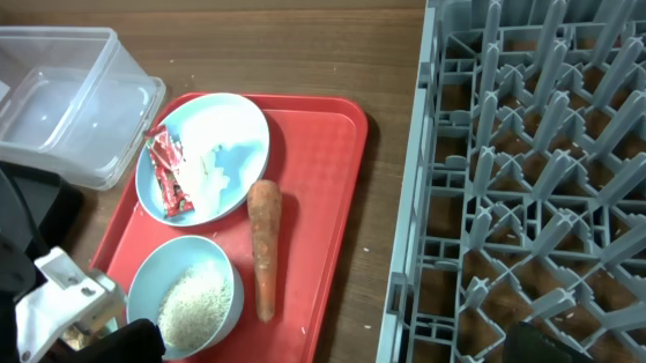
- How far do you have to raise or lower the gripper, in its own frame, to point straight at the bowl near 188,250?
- Down by 13.8 cm.
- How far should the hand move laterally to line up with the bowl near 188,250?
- Left by 15.0 cm.
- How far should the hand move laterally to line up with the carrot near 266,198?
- Left by 6.9 cm.
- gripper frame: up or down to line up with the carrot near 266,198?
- Down.
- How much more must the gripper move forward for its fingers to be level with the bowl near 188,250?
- 26.3 cm.
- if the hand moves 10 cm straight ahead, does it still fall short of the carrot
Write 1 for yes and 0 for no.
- 1
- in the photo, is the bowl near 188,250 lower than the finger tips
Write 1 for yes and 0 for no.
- 0.
